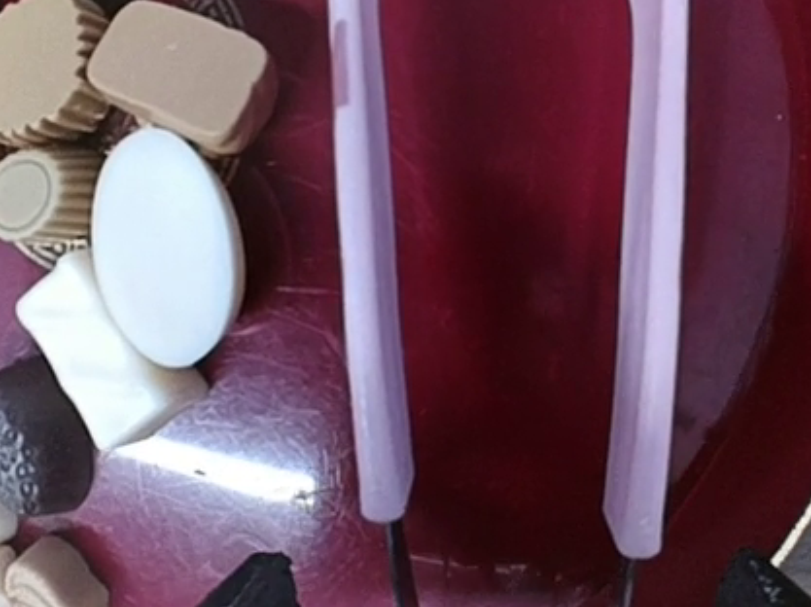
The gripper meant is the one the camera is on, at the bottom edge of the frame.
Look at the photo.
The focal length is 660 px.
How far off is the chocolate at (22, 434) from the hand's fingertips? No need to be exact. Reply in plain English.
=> Straight-line range from the fingertips to the chocolate at (22, 434): 93 mm.
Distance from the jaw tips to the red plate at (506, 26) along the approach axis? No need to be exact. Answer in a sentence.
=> Projected onto the approach axis, the distance from the fingertips to the red plate at (506, 26) comes to 61 mm.
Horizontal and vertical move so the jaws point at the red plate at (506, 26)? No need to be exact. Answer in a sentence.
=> The planar move that aligns the end effector with the red plate at (506, 26) is 1 mm to the right and 75 mm up.
